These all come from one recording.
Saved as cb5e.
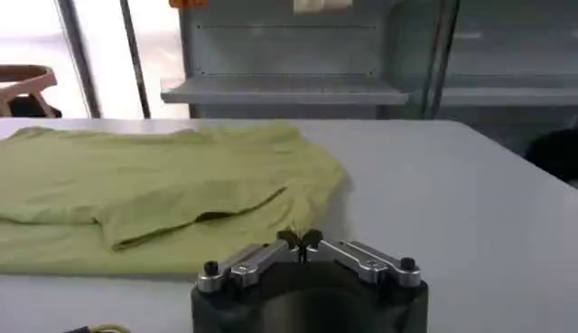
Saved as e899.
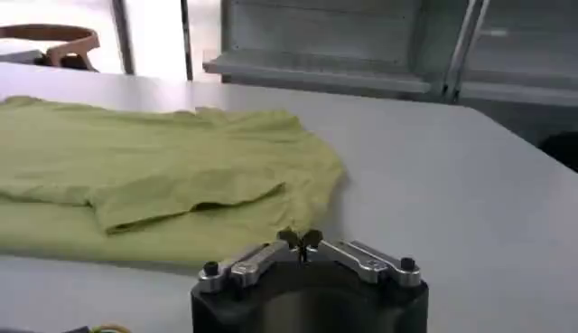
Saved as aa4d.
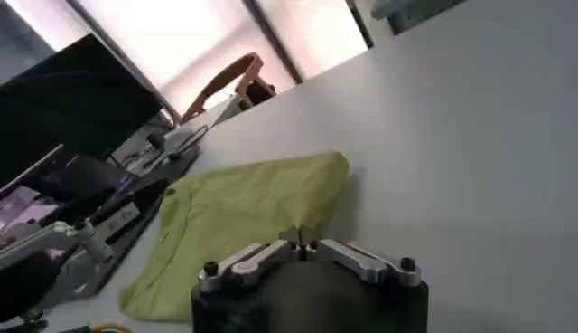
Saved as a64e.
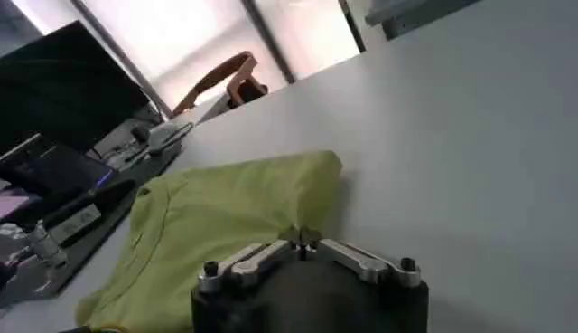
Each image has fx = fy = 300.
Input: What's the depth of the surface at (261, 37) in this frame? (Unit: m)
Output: 1.771
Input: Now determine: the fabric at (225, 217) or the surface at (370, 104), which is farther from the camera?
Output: surface at (370, 104)
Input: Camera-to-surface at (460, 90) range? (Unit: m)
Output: 0.283
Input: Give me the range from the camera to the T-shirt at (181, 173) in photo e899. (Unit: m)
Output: 0.303
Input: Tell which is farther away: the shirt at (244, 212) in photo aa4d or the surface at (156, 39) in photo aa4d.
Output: surface at (156, 39) in photo aa4d
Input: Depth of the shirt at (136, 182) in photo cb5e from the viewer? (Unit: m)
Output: 0.345
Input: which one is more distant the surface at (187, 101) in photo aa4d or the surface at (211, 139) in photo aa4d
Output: surface at (187, 101) in photo aa4d
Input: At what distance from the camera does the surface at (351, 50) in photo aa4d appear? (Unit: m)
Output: 1.670
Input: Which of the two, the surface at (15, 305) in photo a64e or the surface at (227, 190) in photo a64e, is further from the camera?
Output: surface at (15, 305) in photo a64e
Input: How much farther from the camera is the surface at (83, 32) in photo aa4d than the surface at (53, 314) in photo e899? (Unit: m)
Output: 2.063
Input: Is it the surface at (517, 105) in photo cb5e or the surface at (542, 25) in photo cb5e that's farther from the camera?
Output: surface at (542, 25) in photo cb5e
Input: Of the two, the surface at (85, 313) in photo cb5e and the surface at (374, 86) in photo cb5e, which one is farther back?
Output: surface at (374, 86) in photo cb5e
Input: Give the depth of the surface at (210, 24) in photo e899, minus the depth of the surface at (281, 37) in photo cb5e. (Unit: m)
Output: 0.308
